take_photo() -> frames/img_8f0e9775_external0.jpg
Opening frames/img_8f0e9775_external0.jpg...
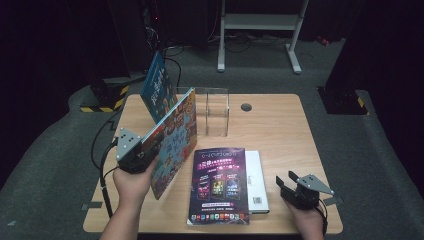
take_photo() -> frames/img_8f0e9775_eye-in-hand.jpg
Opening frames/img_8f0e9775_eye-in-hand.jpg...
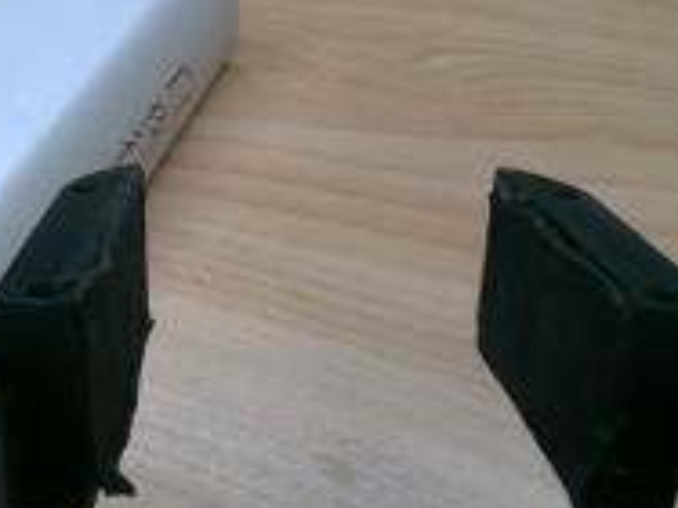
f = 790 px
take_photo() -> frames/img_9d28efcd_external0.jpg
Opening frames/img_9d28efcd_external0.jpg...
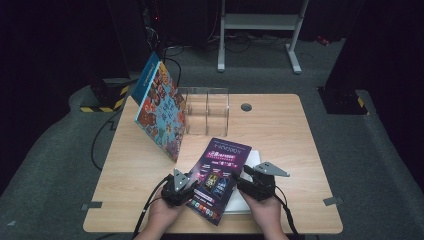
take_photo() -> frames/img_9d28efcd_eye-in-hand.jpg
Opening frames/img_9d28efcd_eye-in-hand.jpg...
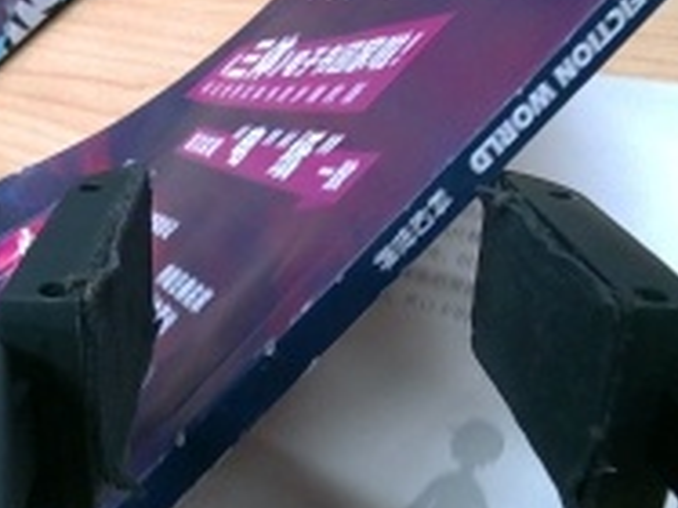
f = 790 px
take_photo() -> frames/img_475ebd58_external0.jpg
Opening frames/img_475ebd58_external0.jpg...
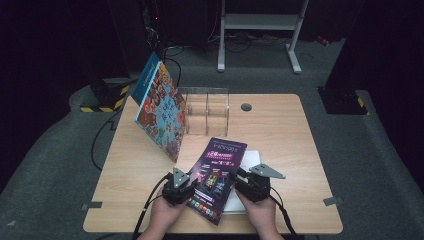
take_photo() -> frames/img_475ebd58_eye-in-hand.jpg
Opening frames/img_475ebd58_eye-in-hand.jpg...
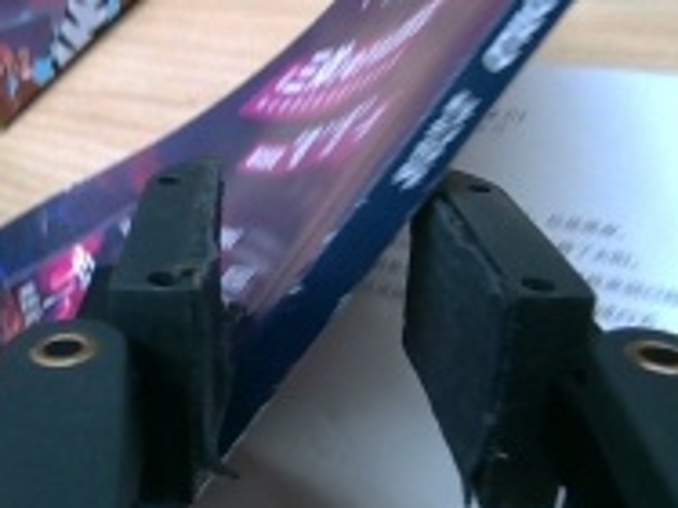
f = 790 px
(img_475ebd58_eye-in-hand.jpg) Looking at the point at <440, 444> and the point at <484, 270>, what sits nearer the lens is the point at <484, 270>.
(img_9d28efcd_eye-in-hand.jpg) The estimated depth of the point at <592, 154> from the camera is 17.6 cm.
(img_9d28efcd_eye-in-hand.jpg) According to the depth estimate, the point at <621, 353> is 7.9 cm from the camera.
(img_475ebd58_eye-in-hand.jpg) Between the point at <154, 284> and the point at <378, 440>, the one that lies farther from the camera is the point at <378, 440>.
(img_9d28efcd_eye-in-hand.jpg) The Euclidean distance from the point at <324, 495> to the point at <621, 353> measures 7.5 cm.
